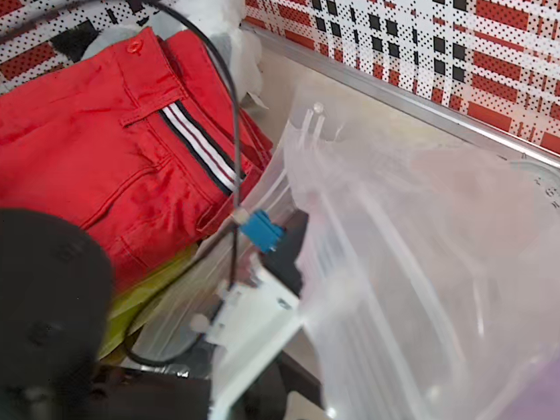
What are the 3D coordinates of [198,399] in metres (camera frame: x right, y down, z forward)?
(-0.033, 0.081, 0.226)

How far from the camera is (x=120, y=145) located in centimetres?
40.9

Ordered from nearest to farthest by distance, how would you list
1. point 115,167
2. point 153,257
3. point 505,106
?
point 153,257 < point 115,167 < point 505,106

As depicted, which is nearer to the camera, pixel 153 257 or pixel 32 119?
pixel 153 257

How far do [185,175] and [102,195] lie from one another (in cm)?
6.0

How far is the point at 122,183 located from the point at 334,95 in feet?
1.350

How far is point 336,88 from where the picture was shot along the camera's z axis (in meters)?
0.713

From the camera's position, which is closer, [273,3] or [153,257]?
[153,257]

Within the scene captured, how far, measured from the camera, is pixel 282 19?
777 millimetres

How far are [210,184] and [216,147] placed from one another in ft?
0.114

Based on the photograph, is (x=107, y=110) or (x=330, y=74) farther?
(x=330, y=74)

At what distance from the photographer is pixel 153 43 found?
0.454 metres

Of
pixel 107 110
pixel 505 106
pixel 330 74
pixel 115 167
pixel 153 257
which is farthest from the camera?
pixel 330 74

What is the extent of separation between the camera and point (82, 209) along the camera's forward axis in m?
0.375

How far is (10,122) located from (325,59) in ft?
1.464

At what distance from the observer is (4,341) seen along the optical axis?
161 millimetres

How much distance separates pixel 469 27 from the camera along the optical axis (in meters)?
0.511

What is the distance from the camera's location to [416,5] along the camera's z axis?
1.811ft

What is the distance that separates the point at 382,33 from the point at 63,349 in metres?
0.576

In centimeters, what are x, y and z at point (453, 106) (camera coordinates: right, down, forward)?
(24.9, -14.0, 60.7)

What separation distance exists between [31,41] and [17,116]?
13.39 inches

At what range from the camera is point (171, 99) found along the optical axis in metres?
0.427

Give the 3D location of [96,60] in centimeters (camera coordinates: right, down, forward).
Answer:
(-15.5, -12.7, 47.0)
